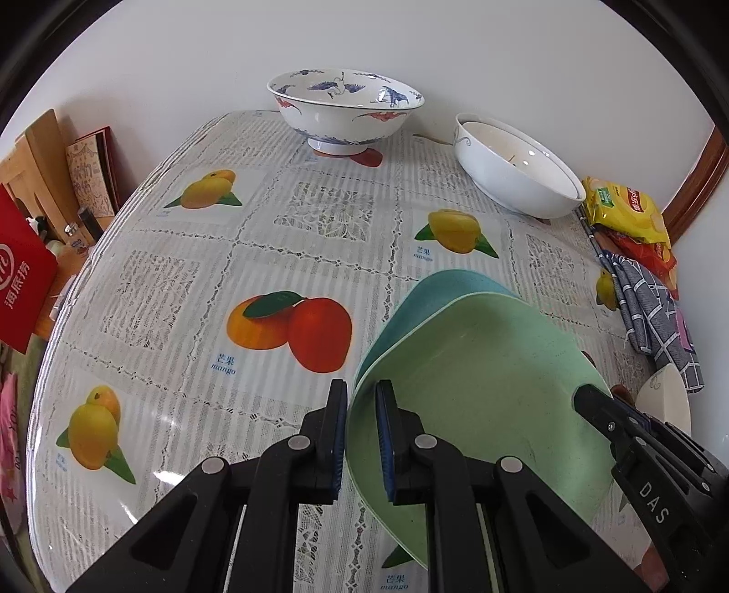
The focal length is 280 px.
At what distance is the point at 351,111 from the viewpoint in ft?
0.668

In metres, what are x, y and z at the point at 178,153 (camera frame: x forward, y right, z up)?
(0.263, -0.237, 0.215)

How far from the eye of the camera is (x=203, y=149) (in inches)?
10.58

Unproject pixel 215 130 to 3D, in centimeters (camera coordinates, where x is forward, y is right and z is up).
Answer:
(29.7, -20.8, 26.8)

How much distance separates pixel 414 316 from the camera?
16.3 cm

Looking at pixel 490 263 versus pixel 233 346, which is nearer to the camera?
pixel 233 346

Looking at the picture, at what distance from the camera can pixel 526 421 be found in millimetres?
134

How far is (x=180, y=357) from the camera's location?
156mm

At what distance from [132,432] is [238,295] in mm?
123

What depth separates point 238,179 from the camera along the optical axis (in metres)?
0.243

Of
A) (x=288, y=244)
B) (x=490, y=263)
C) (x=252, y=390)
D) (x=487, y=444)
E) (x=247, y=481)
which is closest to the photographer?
(x=247, y=481)

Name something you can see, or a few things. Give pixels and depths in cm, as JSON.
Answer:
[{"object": "fruit-print table", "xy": [182, 274], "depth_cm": 18.4}, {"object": "blue plate", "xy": [438, 292], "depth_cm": 17.2}, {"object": "pale green square plate", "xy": [479, 388], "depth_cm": 14.2}]

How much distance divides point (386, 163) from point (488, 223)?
0.452 feet

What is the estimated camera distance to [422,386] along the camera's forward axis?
5.49 inches

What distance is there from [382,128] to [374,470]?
28.9cm

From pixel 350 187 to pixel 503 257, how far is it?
0.166 meters

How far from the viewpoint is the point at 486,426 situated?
13.4cm

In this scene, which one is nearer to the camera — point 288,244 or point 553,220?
point 288,244
